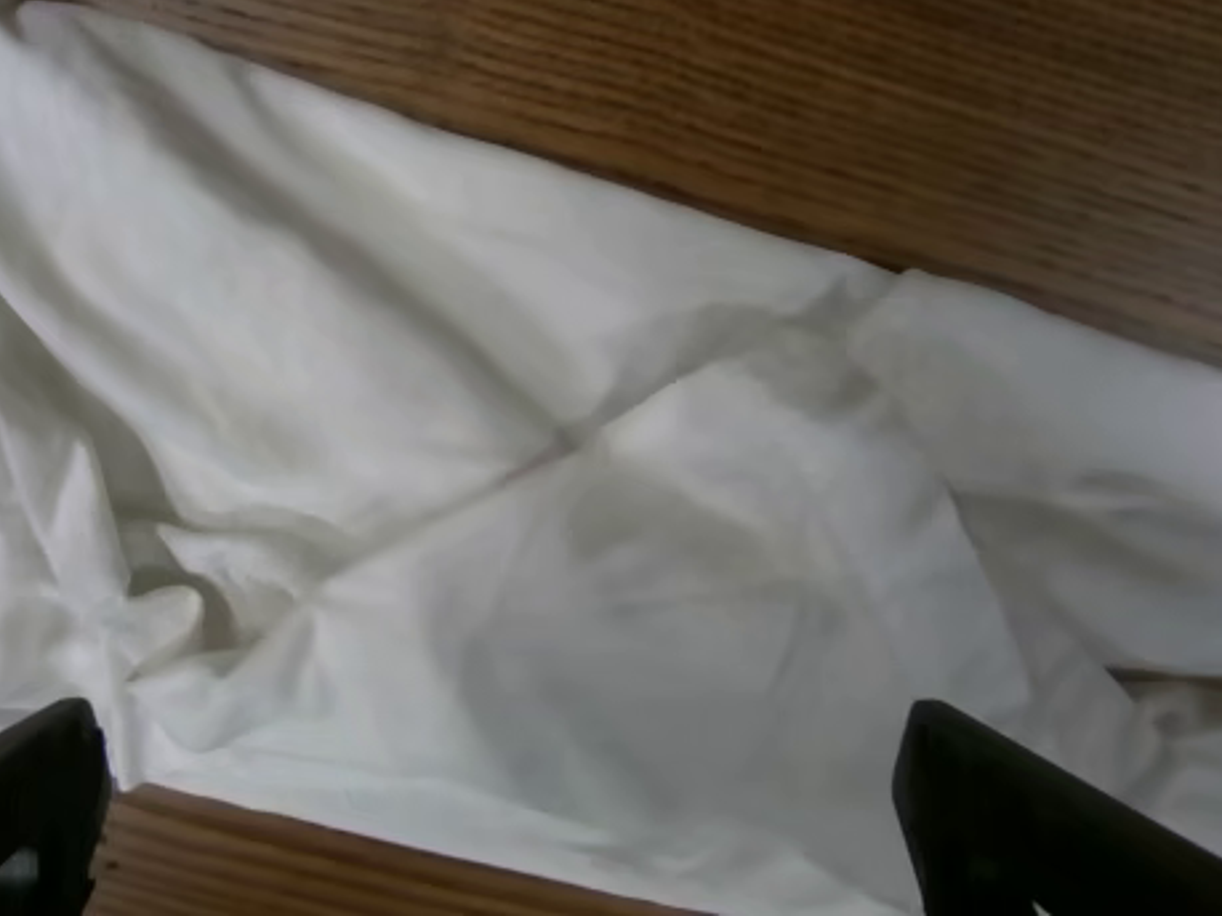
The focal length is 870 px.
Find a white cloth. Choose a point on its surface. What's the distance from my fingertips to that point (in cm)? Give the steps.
Where the fingertips would meet: at (498, 744), depth ≈ 9.5 cm
White cloth: at (496, 493), depth ≈ 18.9 cm
Forward = object depth − fingertip depth = 18.9 − 9.5 = 9.4 cm
Right of the fingertips ≈ -0.1 cm
Down from the fingertips ≈ -2.2 cm
Total distance = √(forward² + right² + down²) = √(9.4² + (-0.1)² + (-2.2)²) = 9.7 cm
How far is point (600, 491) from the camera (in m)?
0.188
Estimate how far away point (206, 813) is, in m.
0.221
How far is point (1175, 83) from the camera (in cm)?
16.7
